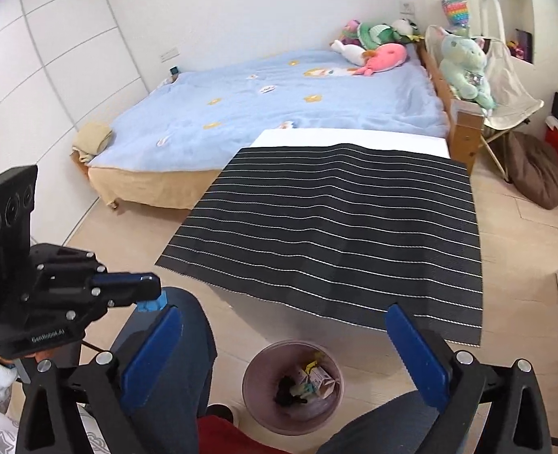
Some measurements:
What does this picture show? It shows a bedroom seen past black and blue gripper jaws, with a striped black cloth spread out in front of a bed.
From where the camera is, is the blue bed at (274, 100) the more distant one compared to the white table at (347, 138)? yes
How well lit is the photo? It is brightly and evenly lit.
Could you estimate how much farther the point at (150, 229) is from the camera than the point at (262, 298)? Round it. 97 cm
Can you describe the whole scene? A dark cloth with thin white stripes lies over a white surface in a bedroom with a light floor, and a bin with some rubbish in it stands on the floor below. Behind it is a bed with light blue bedding and plush toys, with a pale chair holding another plush toy at the right. Black gripper parts with blue pads reach in from the bottom, and another gripper and someone's legs are also visible.
